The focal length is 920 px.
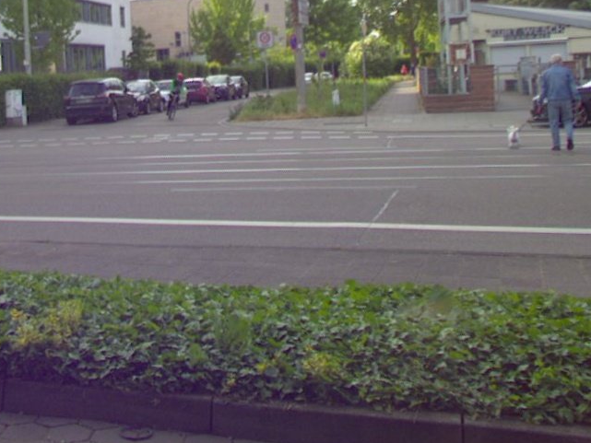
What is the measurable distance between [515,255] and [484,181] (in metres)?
5.25

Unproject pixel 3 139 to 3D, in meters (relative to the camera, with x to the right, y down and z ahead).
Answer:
(-9.47, -2.48, 28.88)

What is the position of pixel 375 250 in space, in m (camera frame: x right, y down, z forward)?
(0.74, 0.26, 9.47)

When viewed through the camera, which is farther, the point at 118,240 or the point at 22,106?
the point at 22,106

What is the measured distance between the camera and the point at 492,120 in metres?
28.0

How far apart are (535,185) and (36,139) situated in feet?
62.9

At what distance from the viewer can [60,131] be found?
3211 cm

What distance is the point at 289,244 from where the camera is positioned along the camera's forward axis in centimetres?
986

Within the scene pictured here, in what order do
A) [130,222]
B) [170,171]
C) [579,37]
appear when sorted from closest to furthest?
[130,222]
[170,171]
[579,37]

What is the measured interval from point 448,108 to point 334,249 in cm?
2101

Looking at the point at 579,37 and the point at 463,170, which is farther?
the point at 579,37

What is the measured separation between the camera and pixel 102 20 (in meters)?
65.7

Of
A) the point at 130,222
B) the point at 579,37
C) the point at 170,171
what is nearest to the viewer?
the point at 130,222

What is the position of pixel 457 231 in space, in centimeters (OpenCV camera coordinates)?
(163, 7, 1028)

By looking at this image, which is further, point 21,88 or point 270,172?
point 21,88

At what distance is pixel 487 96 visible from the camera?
97.4ft

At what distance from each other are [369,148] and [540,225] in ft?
33.3

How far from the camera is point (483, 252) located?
946cm

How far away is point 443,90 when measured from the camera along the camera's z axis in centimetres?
3094

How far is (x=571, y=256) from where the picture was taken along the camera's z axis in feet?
27.9

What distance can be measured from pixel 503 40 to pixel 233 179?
3226 centimetres

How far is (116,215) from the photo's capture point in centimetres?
1179

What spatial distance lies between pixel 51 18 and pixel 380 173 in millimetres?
27980
